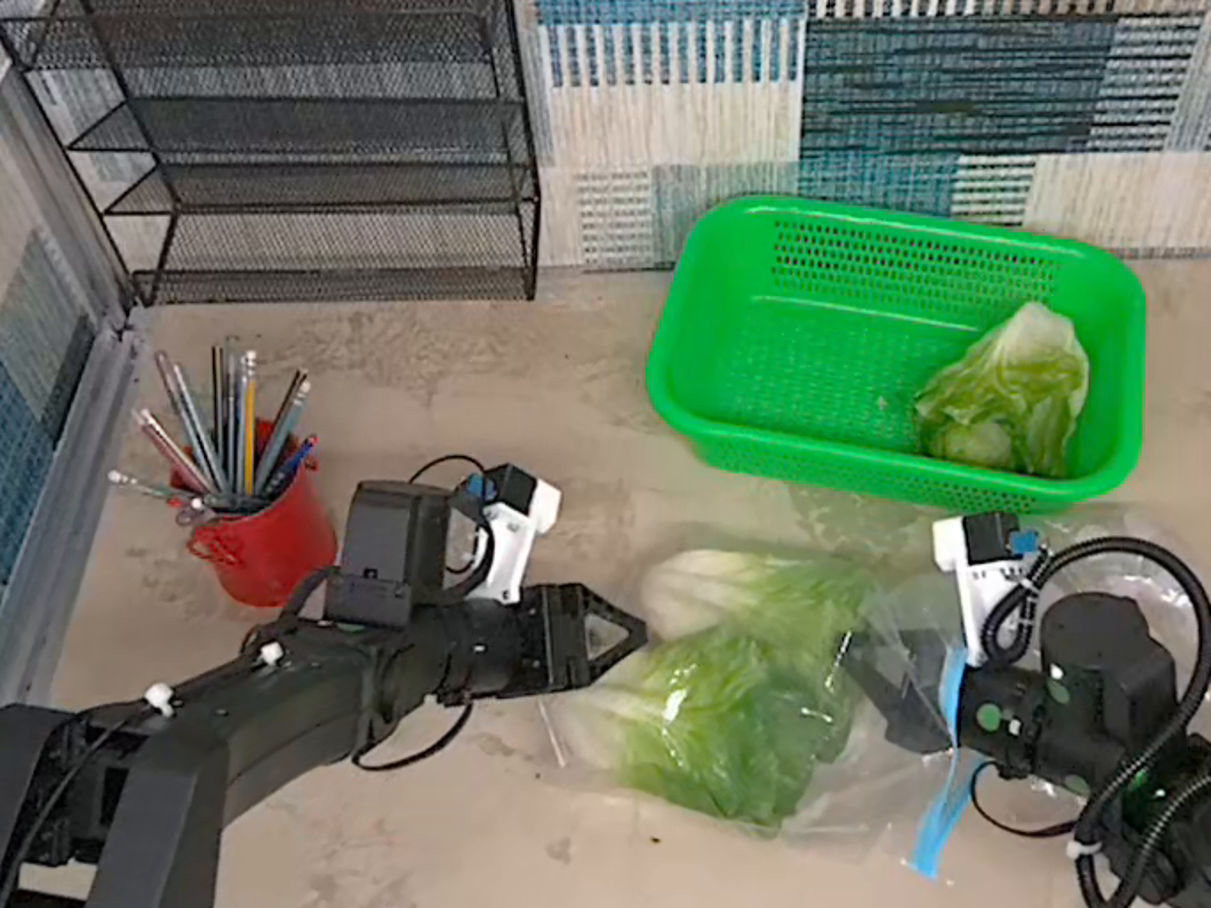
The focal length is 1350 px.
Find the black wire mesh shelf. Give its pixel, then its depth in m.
(261, 98), 1.108 m
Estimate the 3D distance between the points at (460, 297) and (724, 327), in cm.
25.4
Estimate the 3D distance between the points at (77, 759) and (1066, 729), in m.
0.49
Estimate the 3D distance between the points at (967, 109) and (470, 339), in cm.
47.5
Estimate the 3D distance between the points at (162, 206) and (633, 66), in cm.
43.0
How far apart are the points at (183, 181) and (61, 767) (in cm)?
75.5
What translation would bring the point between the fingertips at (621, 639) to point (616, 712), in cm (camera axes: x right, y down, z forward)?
0.0, 3.8, -5.4
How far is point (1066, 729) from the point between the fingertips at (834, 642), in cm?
18.5
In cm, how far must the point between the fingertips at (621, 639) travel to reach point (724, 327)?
33.3
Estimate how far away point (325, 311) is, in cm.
120.8
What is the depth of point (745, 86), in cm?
111.3
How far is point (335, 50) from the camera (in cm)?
108.3
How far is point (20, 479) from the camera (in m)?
1.11
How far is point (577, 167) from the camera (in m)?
1.18
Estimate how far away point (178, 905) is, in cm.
47.8
